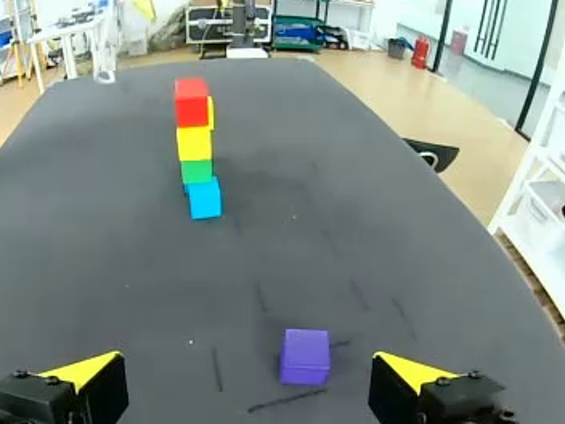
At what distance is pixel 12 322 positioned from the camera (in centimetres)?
21.8

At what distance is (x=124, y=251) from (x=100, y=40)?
103.53 inches

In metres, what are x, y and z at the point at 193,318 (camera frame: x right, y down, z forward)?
(-0.069, 0.083, 0.249)

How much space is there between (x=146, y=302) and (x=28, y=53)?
4784 mm

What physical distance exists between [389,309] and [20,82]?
185.07 inches

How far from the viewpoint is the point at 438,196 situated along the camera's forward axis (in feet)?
1.327

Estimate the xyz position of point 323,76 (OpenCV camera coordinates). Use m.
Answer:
(0.096, -0.311, 0.732)

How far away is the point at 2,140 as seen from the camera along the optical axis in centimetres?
202.7

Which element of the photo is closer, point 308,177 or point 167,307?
point 167,307

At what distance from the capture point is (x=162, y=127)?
0.487 m

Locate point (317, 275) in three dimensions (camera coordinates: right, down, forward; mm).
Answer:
(31, 55, 294)

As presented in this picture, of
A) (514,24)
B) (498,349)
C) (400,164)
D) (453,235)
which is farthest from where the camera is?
(514,24)

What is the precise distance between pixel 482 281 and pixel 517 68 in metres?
3.730

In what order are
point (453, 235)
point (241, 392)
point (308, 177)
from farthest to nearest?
point (308, 177)
point (453, 235)
point (241, 392)

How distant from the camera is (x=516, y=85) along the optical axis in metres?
2.792

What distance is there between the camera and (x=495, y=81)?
302.0 cm

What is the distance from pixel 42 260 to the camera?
0.275 metres

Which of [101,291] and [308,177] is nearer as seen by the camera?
[101,291]

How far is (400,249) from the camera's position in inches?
12.87

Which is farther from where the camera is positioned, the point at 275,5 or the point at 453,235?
the point at 275,5

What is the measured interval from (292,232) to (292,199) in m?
0.052

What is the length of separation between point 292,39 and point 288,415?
13.156ft

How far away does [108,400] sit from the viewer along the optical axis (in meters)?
0.079
